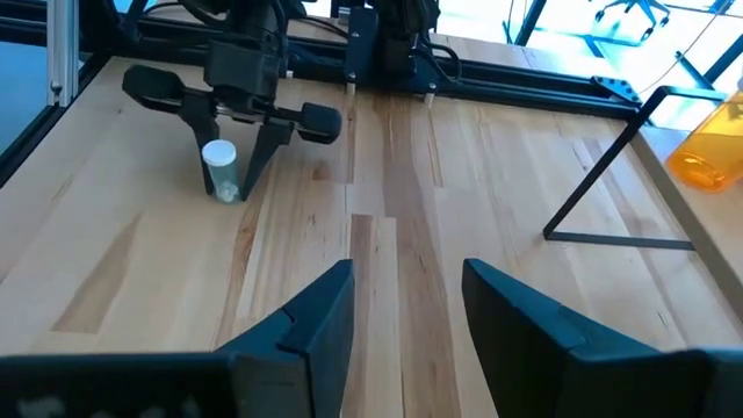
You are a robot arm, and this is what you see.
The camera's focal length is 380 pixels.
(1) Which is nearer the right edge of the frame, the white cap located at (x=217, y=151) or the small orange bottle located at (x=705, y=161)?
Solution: the small orange bottle
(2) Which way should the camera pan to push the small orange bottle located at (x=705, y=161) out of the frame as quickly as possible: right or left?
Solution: left
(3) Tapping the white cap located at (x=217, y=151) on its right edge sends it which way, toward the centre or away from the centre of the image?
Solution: away from the centre
